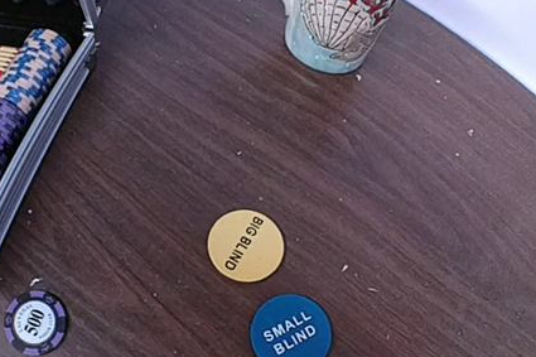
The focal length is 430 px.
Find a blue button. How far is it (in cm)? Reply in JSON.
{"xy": [293, 337], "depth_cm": 24.1}
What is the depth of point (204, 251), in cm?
26.3
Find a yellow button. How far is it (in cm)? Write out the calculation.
Pixel: (245, 240)
Opposite edges: (208, 245), (284, 245)
Size in the image = 284 − 208 = 76 px
Real size ≈ 4.8 cm
Depth = focal length × real size / size in the image = 430 × 4.8 / 76 = 27.2 cm
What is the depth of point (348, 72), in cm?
34.2
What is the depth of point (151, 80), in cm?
32.2
